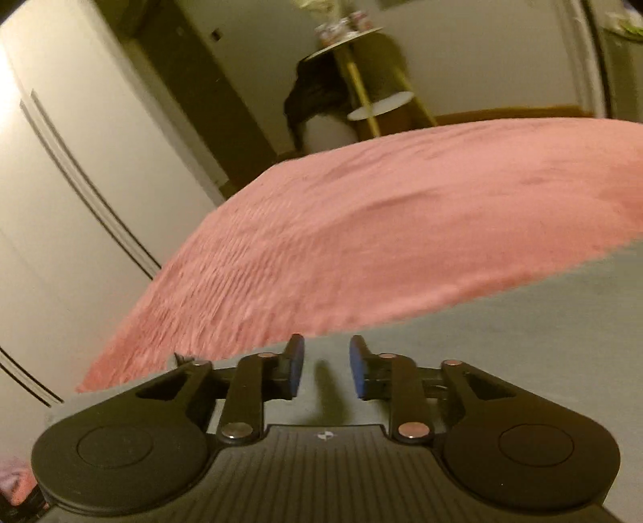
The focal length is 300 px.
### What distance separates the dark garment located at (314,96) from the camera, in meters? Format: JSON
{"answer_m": 1.46}

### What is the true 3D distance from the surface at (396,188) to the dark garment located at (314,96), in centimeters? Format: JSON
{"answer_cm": 146}

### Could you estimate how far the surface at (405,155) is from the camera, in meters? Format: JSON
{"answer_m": 0.35}

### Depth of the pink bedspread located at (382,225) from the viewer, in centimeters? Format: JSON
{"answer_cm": 27}

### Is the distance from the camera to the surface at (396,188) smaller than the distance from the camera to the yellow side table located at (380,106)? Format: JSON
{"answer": true}

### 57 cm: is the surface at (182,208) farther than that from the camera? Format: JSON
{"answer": true}

